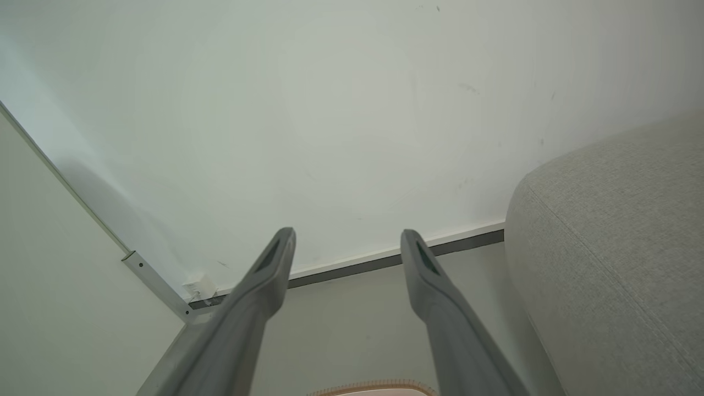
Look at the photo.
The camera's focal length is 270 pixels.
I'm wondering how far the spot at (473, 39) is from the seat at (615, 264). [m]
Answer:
0.49 m
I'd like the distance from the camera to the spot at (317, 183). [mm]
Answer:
747 mm
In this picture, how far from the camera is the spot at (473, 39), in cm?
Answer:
53 cm
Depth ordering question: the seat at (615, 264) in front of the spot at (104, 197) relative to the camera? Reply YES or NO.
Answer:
YES
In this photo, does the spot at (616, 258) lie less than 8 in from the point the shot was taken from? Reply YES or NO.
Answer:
NO
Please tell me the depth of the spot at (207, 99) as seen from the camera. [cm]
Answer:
66 cm
